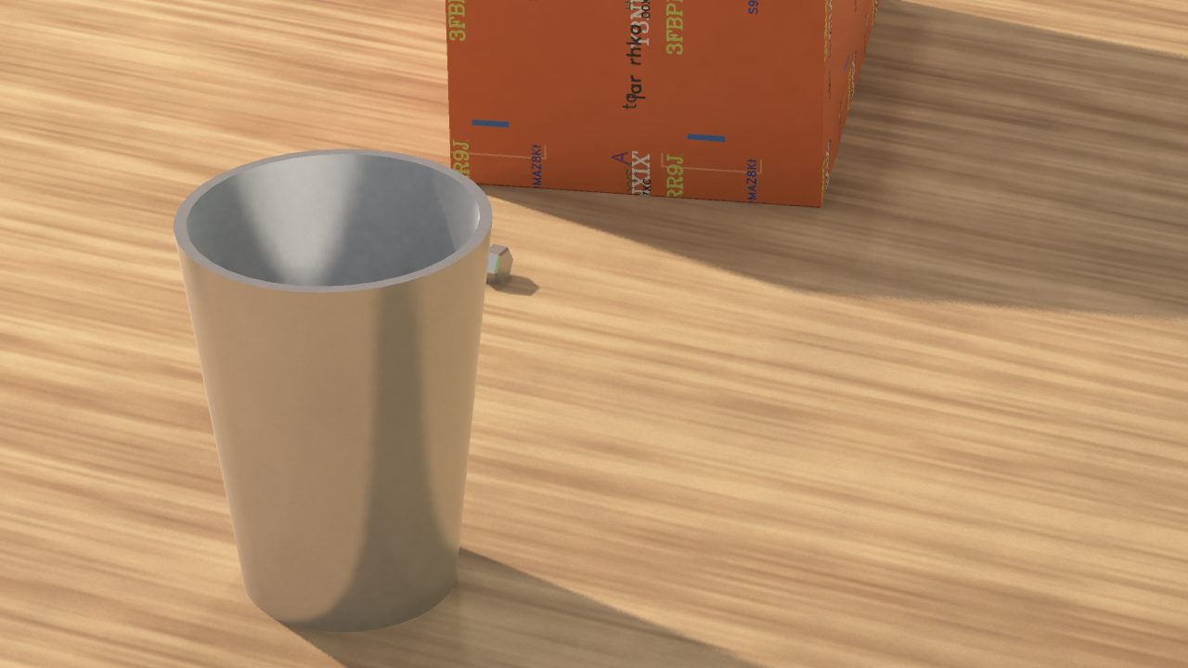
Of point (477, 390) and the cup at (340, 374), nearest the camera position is the cup at (340, 374).
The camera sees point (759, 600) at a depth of 37.6 inches.
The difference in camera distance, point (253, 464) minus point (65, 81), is -11.8 inches.
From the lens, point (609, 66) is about 44.6 inches away.
